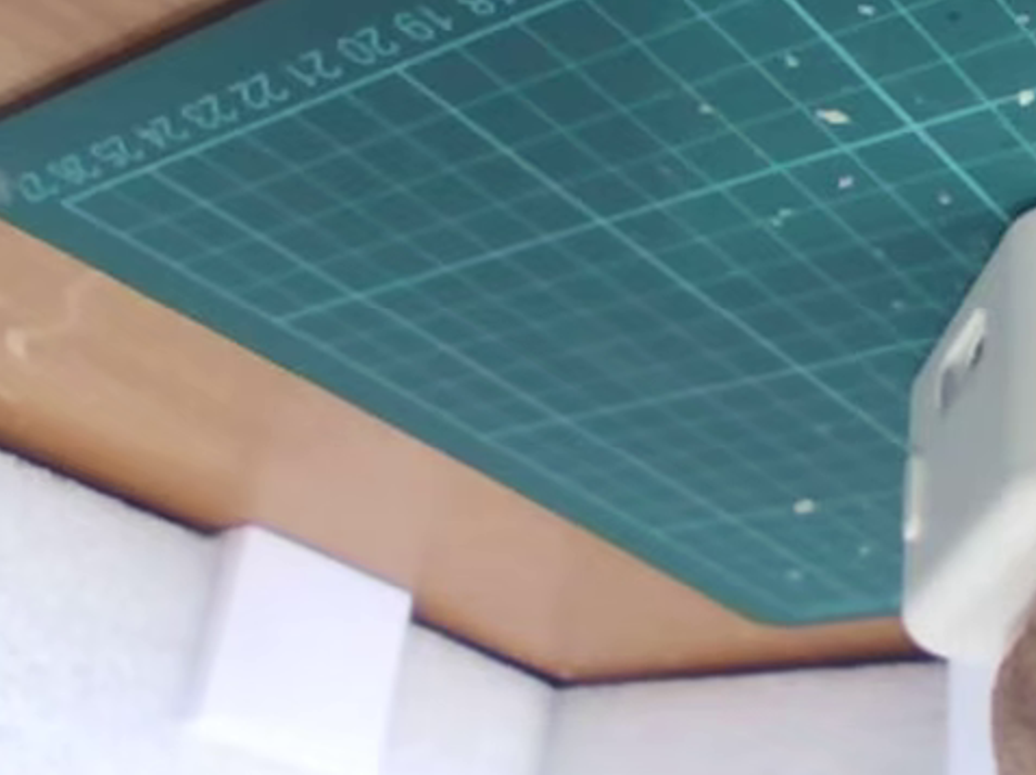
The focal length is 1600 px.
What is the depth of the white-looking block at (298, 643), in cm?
47.7
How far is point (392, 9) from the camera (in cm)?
25.9
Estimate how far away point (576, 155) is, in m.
0.29
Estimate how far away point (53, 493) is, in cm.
45.7
